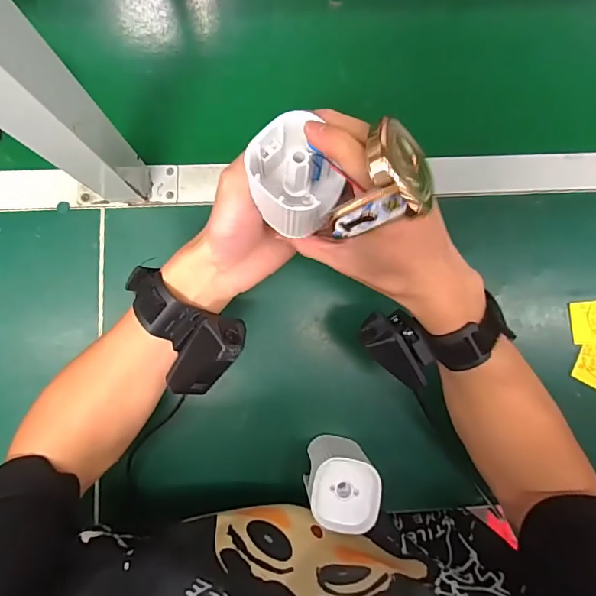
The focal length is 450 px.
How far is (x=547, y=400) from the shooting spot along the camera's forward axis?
1.246 ft

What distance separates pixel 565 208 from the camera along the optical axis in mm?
471

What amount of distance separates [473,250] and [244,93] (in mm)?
296

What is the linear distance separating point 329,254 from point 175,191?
0.21 m

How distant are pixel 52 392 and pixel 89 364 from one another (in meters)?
0.04

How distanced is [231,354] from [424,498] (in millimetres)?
296

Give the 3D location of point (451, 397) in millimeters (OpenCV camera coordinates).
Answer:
(122, 74, 388)

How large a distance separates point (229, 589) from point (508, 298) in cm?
35.9

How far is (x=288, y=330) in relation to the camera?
0.48 meters

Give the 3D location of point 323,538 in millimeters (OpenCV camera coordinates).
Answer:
(18, 183, 394)

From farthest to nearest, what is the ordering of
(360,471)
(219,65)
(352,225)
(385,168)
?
(219,65), (360,471), (352,225), (385,168)

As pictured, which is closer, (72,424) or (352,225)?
(352,225)

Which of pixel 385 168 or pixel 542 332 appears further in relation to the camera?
pixel 542 332

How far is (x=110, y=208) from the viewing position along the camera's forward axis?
1.412ft

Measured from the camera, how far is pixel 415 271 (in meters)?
0.29

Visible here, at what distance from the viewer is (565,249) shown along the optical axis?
48.0cm

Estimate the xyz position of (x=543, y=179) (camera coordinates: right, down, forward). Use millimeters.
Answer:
(264, -133, 484)

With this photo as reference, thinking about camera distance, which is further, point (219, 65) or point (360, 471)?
point (219, 65)

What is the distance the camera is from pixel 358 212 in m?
0.24

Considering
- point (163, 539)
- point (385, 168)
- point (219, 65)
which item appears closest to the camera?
point (385, 168)

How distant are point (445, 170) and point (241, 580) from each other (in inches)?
16.74

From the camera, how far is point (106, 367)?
0.34m

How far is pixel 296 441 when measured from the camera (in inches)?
18.28
